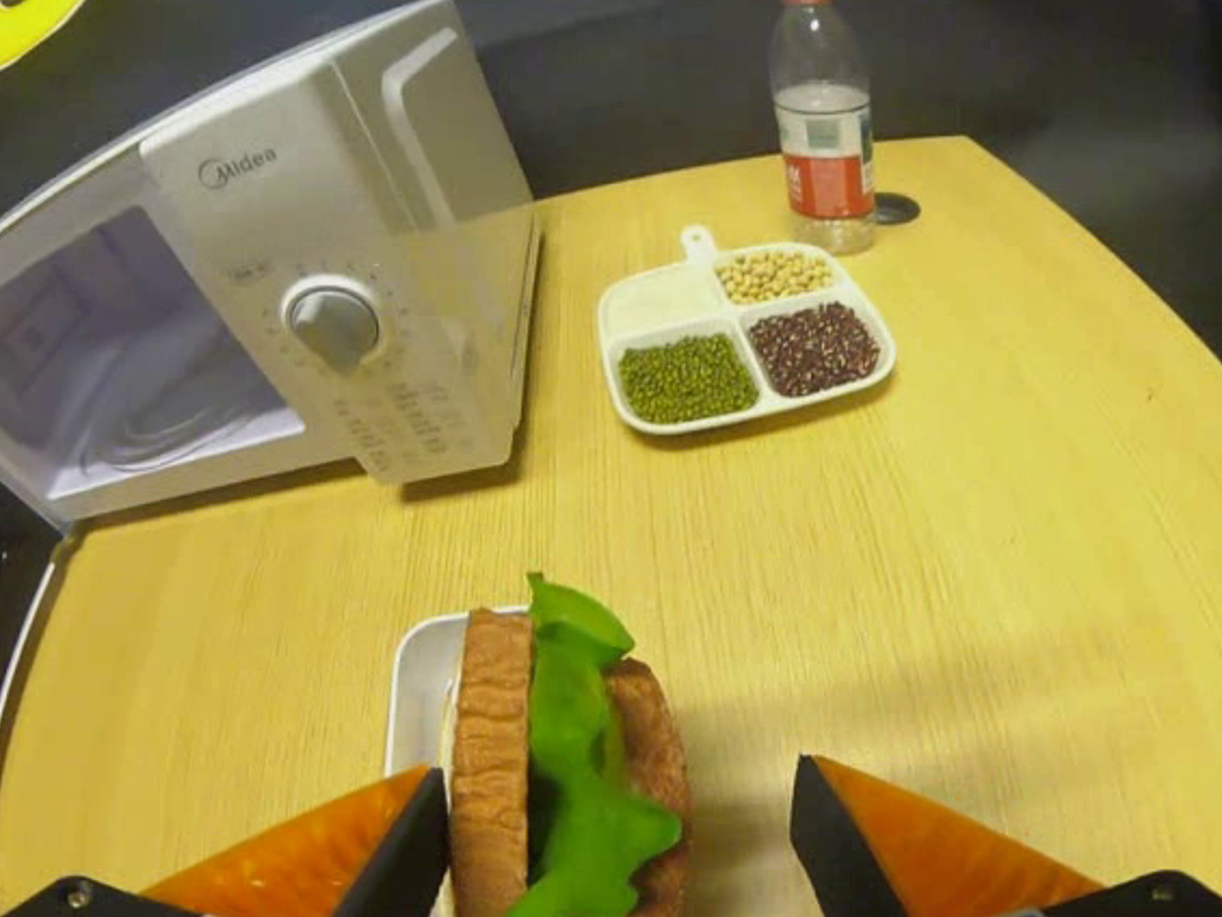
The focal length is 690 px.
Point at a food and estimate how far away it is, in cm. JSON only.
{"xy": [682, 381], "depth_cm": 37.7}
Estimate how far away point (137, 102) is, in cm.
44.4
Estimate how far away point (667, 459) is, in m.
0.355
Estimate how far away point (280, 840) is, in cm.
10.5
